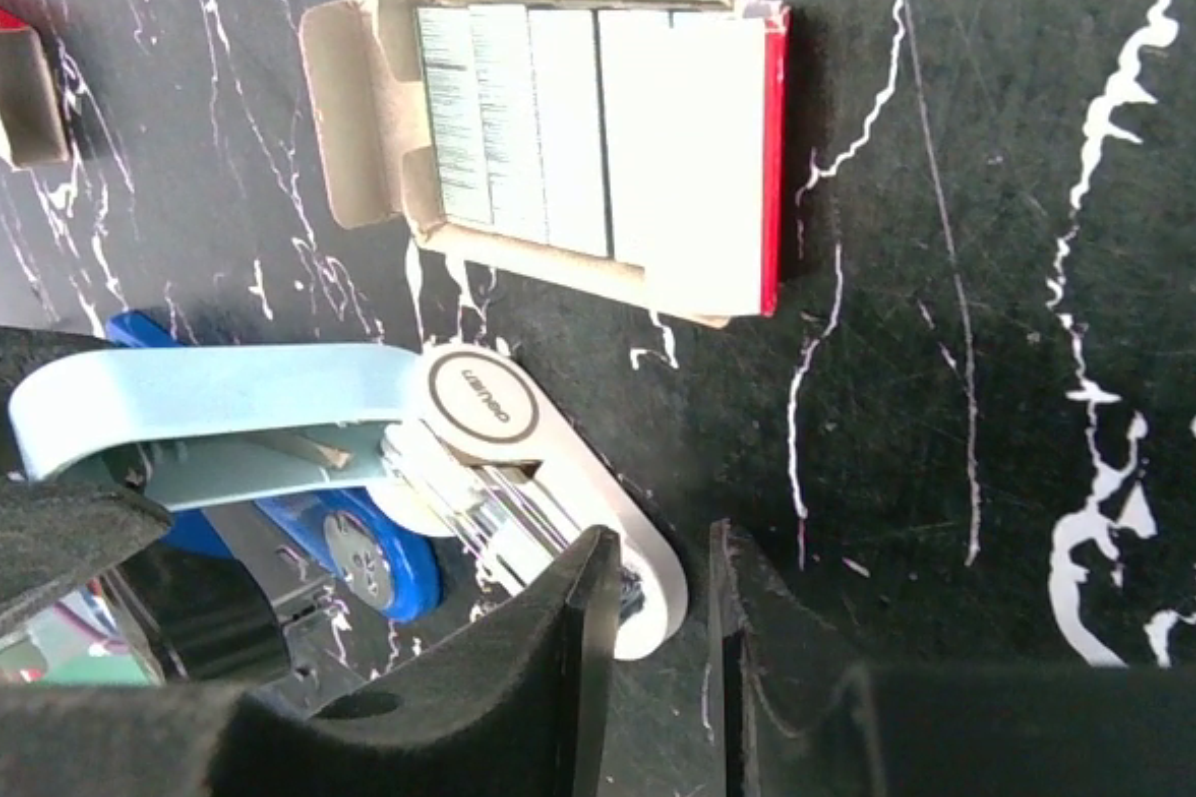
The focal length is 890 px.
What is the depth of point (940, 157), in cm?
10.4
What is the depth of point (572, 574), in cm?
12.3
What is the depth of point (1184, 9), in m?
0.08
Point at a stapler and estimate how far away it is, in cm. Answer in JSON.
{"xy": [204, 427], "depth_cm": 12.3}
